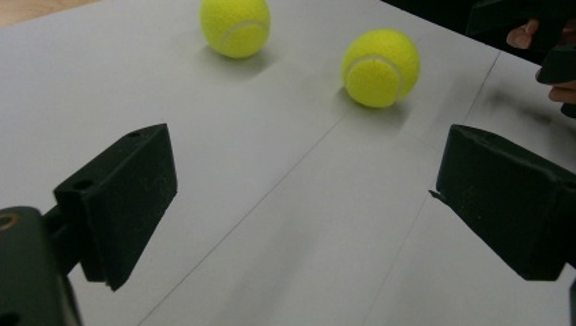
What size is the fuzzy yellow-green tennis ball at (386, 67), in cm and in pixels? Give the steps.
Physical size ≈ 6.3 cm
Endpoints: (341, 67), (419, 67)
Apparent size = 419 − 341 = 78 px
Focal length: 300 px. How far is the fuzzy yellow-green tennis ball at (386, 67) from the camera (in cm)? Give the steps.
Distance = focal length × physical size / apparent size = 300 × 6.3 / 78 = 24.2 cm
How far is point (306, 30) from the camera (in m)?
0.357
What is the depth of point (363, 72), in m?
0.240
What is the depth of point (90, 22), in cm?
30.1
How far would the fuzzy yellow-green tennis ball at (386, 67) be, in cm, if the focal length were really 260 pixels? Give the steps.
Distance = focal length × physical size / apparent size = 260 × 6.3 / 78 = 21.0 cm
